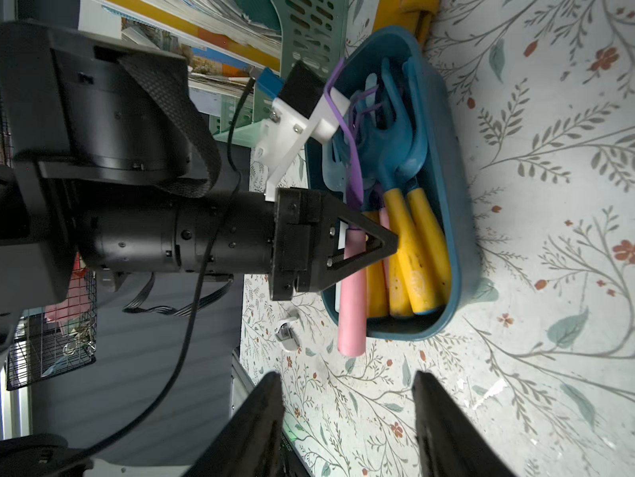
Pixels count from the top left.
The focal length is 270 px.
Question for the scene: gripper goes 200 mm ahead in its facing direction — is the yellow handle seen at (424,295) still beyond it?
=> No
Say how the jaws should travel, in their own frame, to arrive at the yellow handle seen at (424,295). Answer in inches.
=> It's 2.3 in to the right, 2.0 in down and 4.4 in forward.
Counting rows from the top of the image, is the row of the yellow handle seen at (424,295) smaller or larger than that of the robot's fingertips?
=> The row number is smaller for the yellow handle seen at (424,295).
